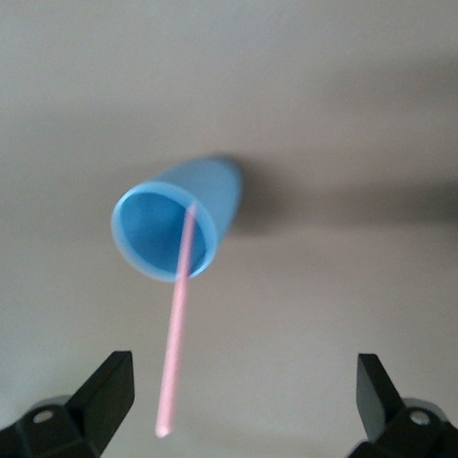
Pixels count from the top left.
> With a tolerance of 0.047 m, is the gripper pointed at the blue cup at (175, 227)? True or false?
false
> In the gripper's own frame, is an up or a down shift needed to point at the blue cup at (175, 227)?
up
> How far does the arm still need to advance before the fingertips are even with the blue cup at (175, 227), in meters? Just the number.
0.146
